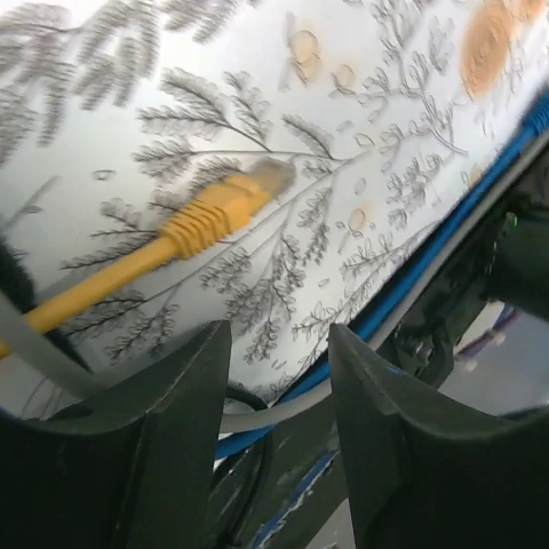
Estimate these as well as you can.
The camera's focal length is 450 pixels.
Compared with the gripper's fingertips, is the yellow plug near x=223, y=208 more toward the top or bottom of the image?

The yellow plug near x=223, y=208 is nearer the top of the image than the gripper's fingertips.

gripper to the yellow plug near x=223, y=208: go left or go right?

For the yellow plug near x=223, y=208, it's left.

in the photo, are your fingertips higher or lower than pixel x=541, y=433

In the photo, the fingertips appear higher than pixel x=541, y=433.

